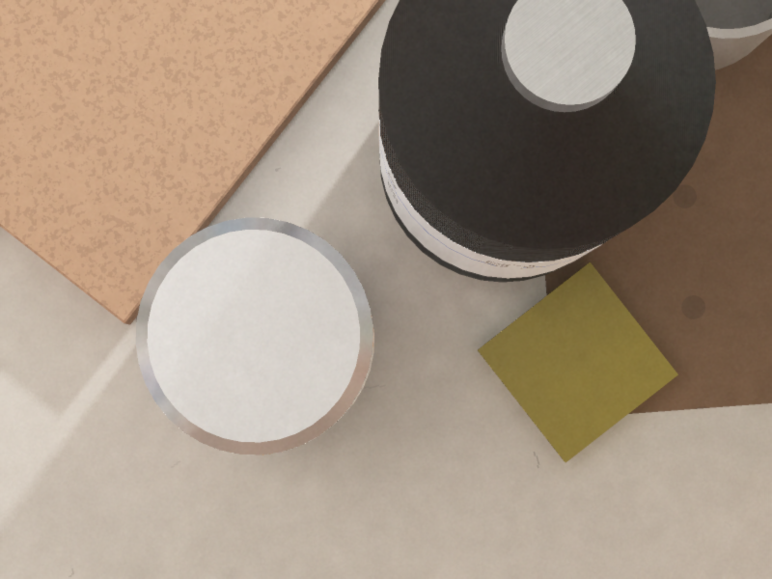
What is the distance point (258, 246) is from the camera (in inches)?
30.08

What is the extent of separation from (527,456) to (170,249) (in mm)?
146

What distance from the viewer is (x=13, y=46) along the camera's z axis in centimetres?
85.4

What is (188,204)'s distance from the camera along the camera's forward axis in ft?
2.796

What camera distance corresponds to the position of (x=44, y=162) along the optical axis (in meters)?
0.853

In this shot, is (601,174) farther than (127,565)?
No

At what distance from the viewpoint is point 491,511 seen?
0.871m

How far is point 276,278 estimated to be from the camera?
764 millimetres

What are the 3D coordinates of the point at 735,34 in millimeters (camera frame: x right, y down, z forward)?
(112, -81, 786)

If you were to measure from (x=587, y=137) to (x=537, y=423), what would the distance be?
28.1cm

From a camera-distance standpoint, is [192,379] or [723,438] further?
[723,438]

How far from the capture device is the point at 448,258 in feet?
2.651

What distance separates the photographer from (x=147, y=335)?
0.763 m

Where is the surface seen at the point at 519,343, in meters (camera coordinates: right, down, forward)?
(0.047, 0.019, 0.866)

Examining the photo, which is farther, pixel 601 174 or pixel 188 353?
pixel 188 353

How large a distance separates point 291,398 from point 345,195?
13.2 centimetres

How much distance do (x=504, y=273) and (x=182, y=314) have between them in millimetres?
109
